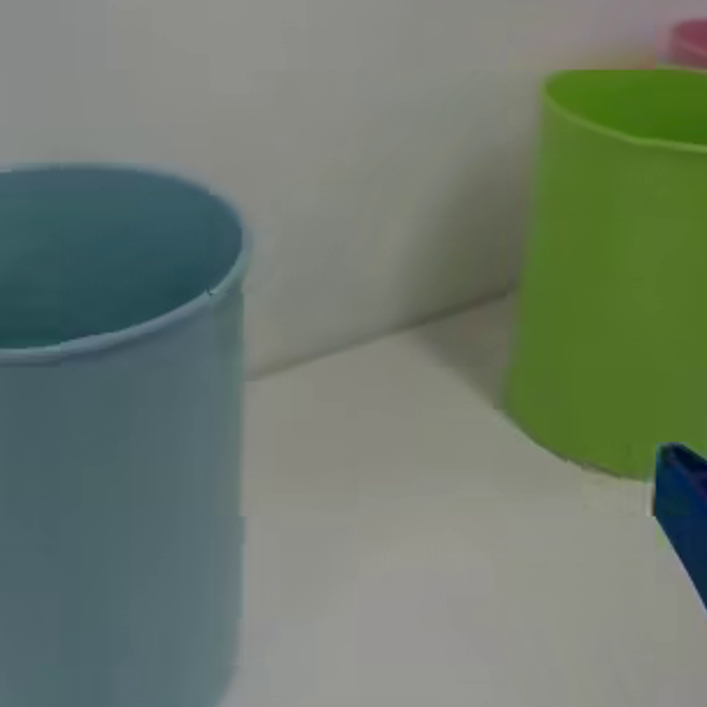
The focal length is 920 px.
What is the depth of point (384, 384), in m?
0.653
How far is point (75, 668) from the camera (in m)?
0.354
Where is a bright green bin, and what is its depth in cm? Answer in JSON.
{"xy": [656, 247], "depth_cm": 49.8}
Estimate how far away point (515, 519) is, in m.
0.534
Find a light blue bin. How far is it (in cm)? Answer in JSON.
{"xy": [89, 366], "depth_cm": 29.4}
